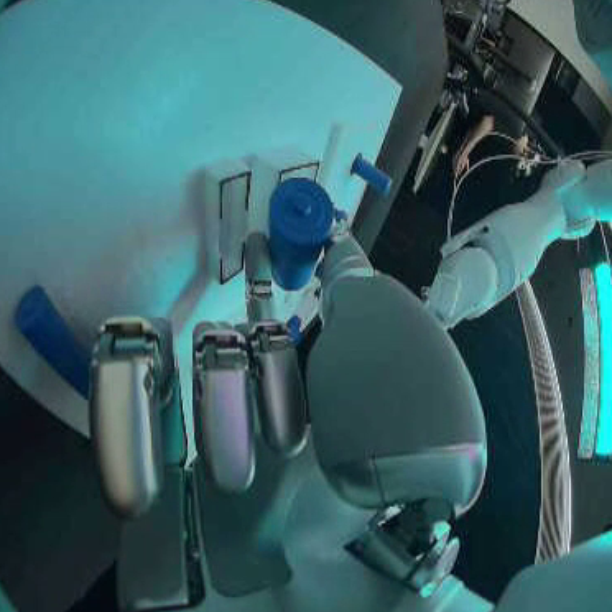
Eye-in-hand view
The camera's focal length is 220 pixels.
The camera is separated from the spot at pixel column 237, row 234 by 117 millimetres.
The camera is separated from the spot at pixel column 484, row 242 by 283 millimetres.
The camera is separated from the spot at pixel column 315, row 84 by 114 millimetres.
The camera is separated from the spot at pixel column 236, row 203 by 104 millimetres.
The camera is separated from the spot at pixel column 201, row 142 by 82 millimetres.
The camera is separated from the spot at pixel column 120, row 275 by 78 millimetres.
